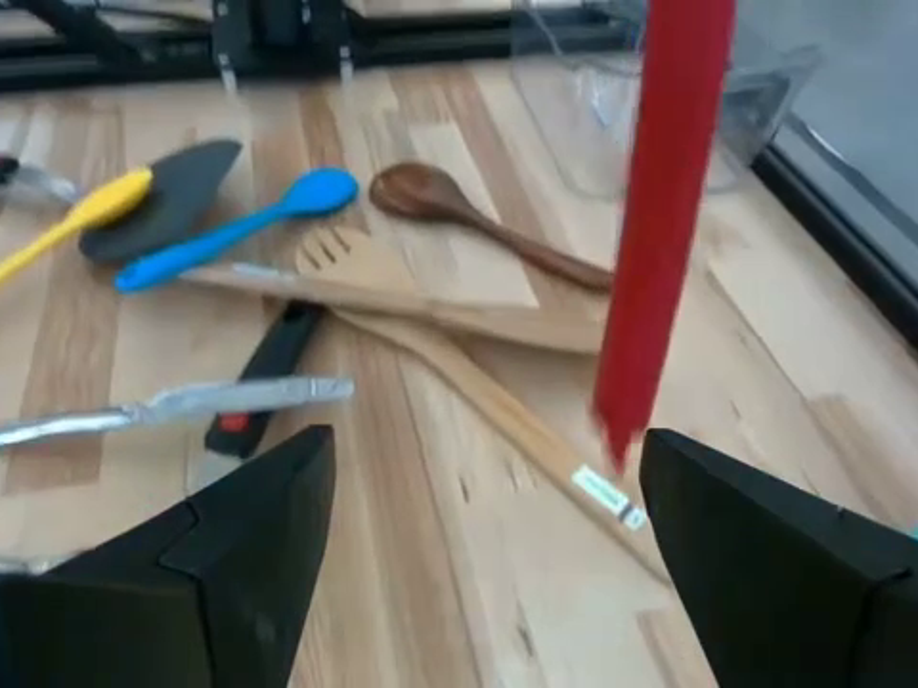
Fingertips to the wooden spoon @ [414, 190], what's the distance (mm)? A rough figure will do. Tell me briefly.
Close to 376 mm.

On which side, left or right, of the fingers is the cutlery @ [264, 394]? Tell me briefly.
Looks like left.

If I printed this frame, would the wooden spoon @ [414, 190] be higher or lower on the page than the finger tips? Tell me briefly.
The wooden spoon @ [414, 190] is higher in the frame.

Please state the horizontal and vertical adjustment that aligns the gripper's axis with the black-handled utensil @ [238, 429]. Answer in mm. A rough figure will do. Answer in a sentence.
Shift 106 mm left and 90 mm down.

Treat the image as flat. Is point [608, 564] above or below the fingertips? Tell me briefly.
In the image, point [608, 564] is below the fingertips.

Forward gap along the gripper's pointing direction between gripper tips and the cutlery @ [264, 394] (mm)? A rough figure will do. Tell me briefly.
Looks like 188 mm.

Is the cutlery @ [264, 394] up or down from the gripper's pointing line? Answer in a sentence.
You'd move down.

